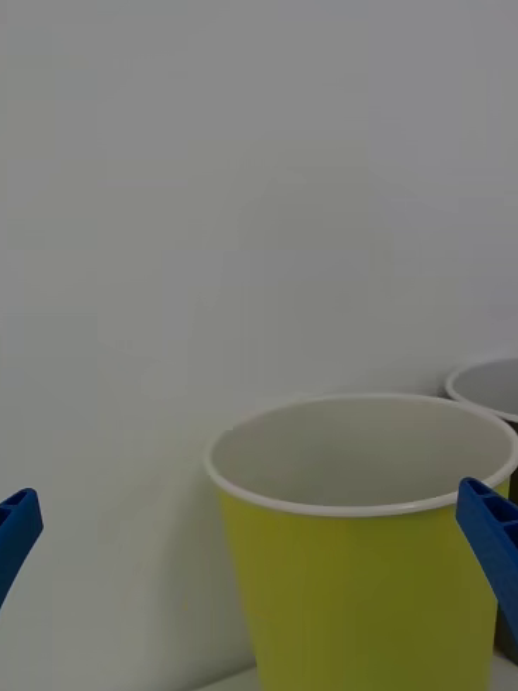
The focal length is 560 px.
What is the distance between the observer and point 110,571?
17.68 inches

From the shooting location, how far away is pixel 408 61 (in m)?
0.47

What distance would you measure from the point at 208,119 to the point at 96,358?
20.2cm

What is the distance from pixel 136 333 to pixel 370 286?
0.691 feet

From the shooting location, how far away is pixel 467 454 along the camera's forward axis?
409 millimetres

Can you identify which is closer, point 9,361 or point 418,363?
point 9,361

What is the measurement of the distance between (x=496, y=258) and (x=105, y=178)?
1.208ft

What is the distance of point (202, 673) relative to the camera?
49.4cm

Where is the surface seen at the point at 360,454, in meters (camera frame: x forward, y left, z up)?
(0.481, -0.088, -0.095)

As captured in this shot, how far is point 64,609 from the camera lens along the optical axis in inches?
17.31

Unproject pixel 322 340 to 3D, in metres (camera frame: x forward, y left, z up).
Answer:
(0.489, -0.056, 0.004)

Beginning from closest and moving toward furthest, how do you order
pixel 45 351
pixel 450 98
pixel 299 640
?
pixel 299 640 < pixel 45 351 < pixel 450 98

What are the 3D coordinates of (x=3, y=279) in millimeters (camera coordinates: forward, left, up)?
(388, 180, 46)

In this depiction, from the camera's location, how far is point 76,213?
399 mm

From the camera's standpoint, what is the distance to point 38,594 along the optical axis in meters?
0.43

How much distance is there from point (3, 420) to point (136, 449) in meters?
0.10

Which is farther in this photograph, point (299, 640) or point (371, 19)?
point (371, 19)

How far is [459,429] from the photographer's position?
1.397 ft

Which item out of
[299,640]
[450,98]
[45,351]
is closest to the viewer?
[299,640]

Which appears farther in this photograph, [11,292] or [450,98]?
[450,98]

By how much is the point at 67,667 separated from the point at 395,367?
0.38 metres

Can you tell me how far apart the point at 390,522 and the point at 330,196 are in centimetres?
28.3

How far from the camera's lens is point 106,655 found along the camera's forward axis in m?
0.46
